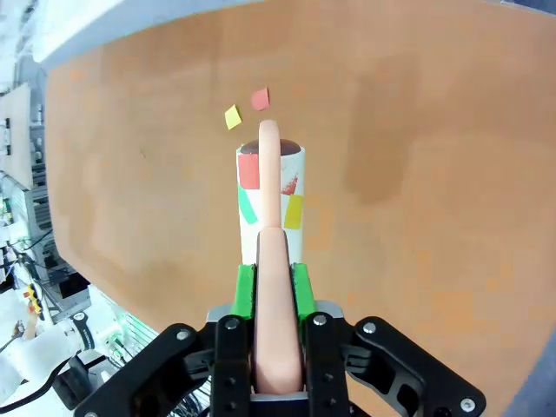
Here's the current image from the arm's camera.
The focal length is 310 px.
Depth comparison between the yellow scrap at [233, 117] and the roller at [270, 195]: which is farther?
(A) the roller
(B) the yellow scrap
-> (B)
What's the z-distance of point [214, 157] from the camera?
(A) 26.9 cm
(B) 41.9 cm
-> (B)
Now find how far point [214, 157] is from the yellow scrap at [233, 117].
(A) 6.3 cm
(B) 10.8 cm
-> (A)
What's the camera's distance to point [64, 266]?
(A) 170.9 cm
(B) 23.1 cm
(C) 87.7 cm
(D) 45.0 cm
-> (A)
How far from the camera would you say point [396, 111] is?
(A) 60.5 cm
(B) 29.0 cm
-> (B)
What's the distance to the red scrap at [259, 99] from the camera position?
(A) 36.5 cm
(B) 80.2 cm
-> (A)
Does the camera see point [49, 364] at a greater distance than point [493, 379]?
(A) Yes
(B) No
-> (A)
